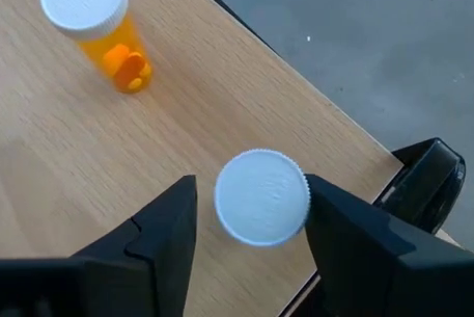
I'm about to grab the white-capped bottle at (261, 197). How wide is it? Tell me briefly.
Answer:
In reality, the white-capped bottle at (261, 197) is 2.6 centimetres wide.
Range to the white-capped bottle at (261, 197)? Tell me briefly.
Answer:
From the lens, the white-capped bottle at (261, 197) is about 9.0 centimetres away.
